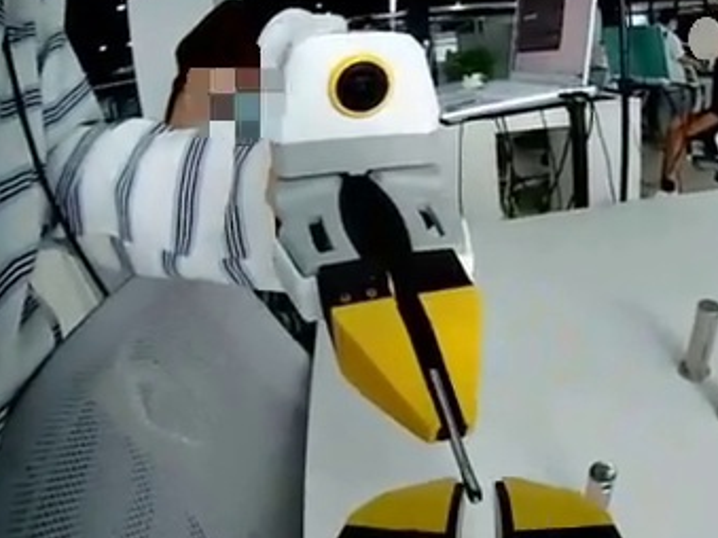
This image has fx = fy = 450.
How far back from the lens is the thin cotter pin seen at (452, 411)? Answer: 0.118 m
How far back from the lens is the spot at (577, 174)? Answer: 0.866 m
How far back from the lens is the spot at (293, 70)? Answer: 0.173 m
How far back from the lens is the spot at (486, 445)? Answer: 0.280 m
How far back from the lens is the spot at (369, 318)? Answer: 0.137 m
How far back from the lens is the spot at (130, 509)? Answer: 0.205 m
